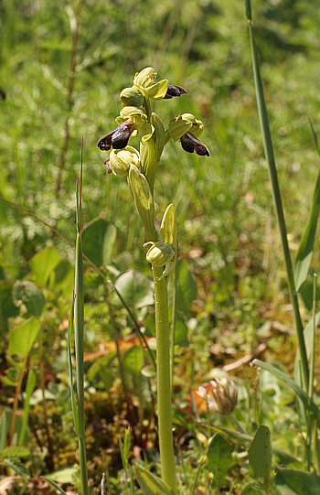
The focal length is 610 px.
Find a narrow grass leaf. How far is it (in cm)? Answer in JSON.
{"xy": [27, 403], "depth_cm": 32.9}
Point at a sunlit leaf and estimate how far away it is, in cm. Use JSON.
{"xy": [218, 457], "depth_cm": 29.7}
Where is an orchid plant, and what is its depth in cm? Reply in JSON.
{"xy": [145, 209], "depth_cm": 25.6}
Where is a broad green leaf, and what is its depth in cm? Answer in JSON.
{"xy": [261, 455], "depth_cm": 27.2}
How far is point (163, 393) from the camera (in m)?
0.265
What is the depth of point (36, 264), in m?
0.356
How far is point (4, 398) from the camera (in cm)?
41.2
